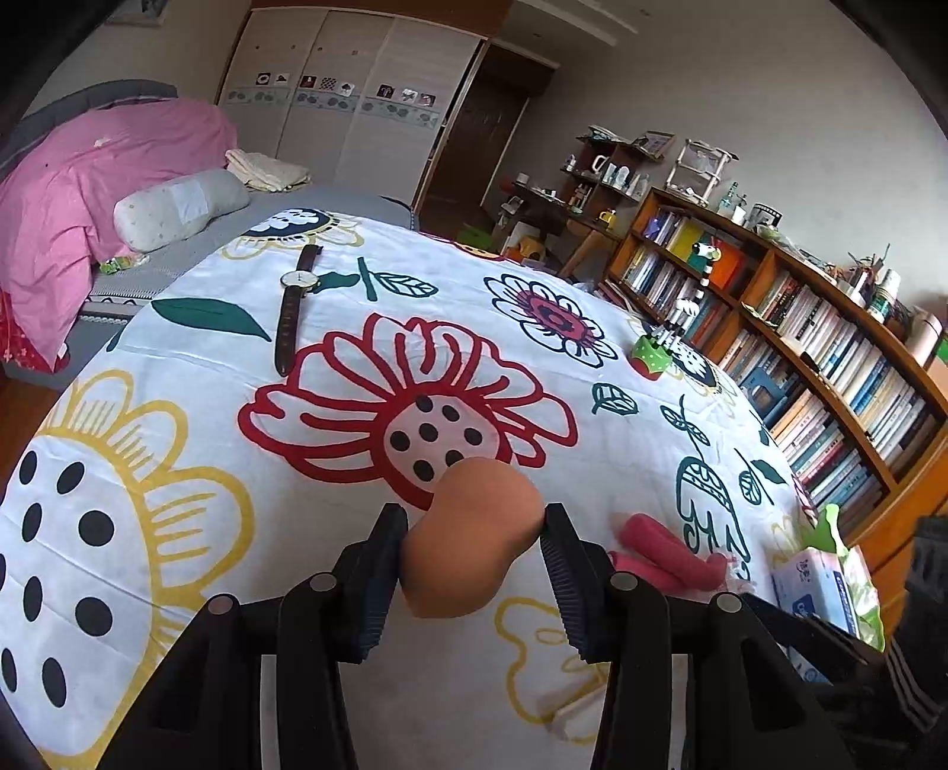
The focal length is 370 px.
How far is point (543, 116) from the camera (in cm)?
317.5
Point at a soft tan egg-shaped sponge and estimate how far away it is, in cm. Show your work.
Pixel: (481, 519)
Opposite edges: (426, 513), (506, 572)
Apparent span = √((506 - 426)² + (572 - 513)²) = 99 px
Physical span ≈ 3.0 cm
Depth = focal length · physical span / apparent span = 370 · 3.0 / 99 = 11.2 cm
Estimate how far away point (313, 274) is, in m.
0.26
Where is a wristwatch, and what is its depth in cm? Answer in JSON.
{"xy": [284, 351], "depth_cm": 18.7}
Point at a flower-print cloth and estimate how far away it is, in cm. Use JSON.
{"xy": [185, 474], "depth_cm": 12.2}
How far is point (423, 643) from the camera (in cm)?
11.8
